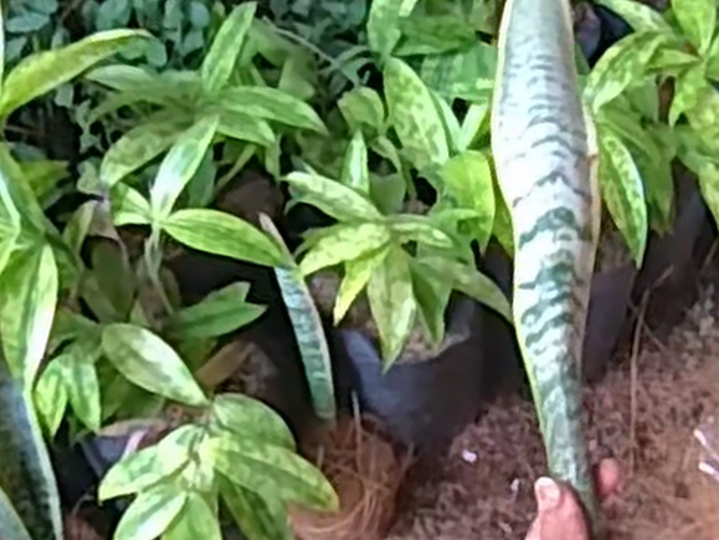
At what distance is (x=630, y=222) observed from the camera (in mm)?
826

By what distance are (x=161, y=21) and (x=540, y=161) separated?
0.539 metres

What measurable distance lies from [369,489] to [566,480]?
0.417 metres

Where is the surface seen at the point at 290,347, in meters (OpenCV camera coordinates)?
(-0.050, 0.057, 0.854)

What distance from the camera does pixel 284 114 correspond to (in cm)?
81.4

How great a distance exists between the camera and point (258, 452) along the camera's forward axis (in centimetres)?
70.2

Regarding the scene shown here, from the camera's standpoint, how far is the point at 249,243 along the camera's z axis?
771mm

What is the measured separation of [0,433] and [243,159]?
292mm

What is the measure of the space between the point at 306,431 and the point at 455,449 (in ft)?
0.491

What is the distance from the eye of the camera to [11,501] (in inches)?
30.43

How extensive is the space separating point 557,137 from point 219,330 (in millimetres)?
380

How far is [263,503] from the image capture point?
2.384 ft

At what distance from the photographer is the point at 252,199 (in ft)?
3.153

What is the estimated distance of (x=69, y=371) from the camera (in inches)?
29.64

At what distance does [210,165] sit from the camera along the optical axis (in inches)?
36.71

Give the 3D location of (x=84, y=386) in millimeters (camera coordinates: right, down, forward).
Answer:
(-174, 73, 752)

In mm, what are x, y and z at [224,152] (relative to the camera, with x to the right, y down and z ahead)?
(-109, -97, 936)
